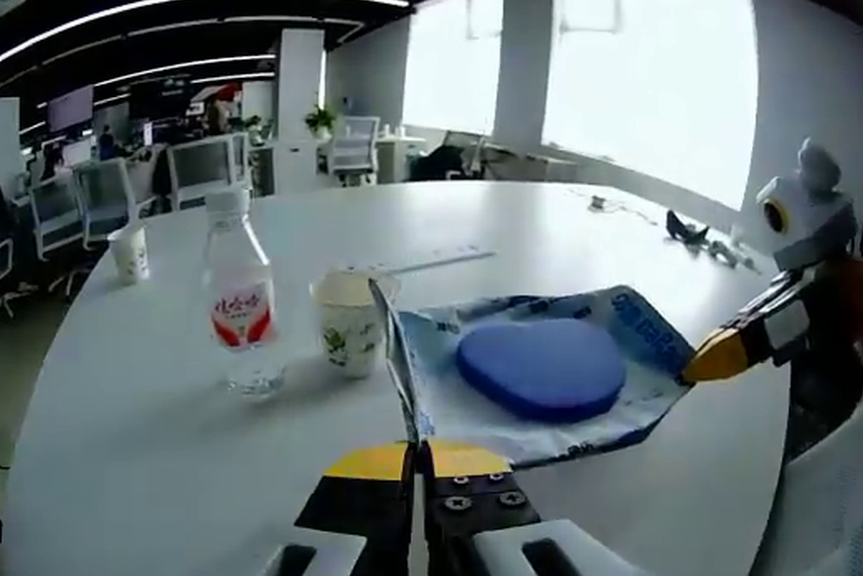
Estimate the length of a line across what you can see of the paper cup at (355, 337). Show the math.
Physical span ≈ 9.6 cm
Edges: (355, 271), (355, 377)
Span in the image = 377 - 271 = 106 px
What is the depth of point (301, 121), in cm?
480.6
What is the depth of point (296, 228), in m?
0.668
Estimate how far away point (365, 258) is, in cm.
55.2
